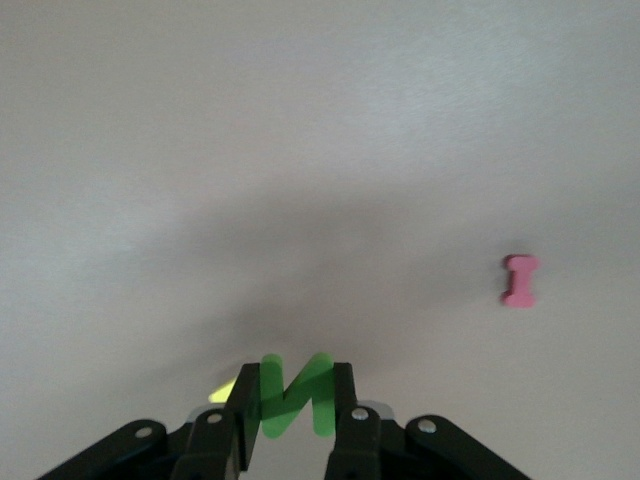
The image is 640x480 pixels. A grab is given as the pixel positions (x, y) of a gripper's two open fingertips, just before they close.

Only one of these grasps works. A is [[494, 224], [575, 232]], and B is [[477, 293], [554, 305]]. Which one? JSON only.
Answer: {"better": "B", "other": "misses"}

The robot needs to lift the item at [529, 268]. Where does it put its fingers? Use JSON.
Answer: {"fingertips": [[507, 332], [539, 226]]}

